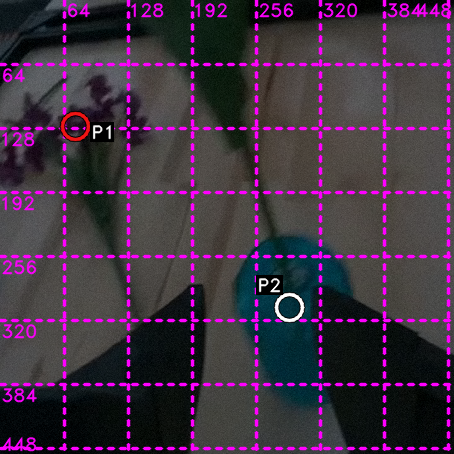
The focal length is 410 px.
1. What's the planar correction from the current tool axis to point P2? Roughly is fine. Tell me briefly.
The offset is 17 mm to the right and 31 mm down.
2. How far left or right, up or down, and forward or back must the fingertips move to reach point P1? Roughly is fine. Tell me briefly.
Approximately 172 mm to the left, 11 mm up and 357 mm forward.
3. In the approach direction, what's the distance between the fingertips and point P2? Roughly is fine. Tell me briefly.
Point P2 is 49 mm ahead.
